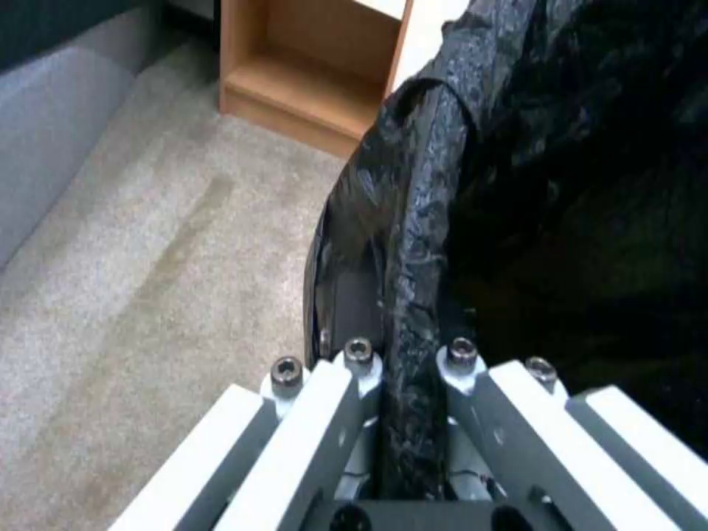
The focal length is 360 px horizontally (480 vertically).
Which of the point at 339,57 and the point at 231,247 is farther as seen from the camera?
the point at 339,57

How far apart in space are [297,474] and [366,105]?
960 millimetres

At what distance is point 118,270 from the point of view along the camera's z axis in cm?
53.5

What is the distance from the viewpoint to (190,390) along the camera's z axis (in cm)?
46.1

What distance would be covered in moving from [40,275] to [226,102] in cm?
49.7

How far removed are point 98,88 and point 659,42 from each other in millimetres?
799

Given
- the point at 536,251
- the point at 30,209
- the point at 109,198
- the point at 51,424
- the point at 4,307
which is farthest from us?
the point at 109,198

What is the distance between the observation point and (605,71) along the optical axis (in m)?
0.169

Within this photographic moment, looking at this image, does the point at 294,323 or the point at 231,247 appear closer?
the point at 294,323

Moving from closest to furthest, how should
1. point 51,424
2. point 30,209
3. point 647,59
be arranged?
point 647,59 → point 51,424 → point 30,209

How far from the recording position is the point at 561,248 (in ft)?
0.724

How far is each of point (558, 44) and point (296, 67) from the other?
0.922 m

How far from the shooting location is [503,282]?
0.778ft

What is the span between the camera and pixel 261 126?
88.4 cm

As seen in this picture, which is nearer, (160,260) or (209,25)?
(160,260)

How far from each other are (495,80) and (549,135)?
0.273 ft

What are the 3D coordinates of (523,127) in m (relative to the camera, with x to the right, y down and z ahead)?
(0.084, -0.051, 0.179)

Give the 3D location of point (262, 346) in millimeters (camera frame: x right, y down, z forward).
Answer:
(-135, 91, 529)

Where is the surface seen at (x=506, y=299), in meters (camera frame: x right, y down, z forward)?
(0.100, 0.018, 0.236)

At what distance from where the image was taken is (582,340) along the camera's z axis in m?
0.227

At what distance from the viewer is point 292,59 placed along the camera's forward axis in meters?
1.008

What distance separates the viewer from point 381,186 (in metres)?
0.131

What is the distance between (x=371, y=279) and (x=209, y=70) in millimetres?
1026
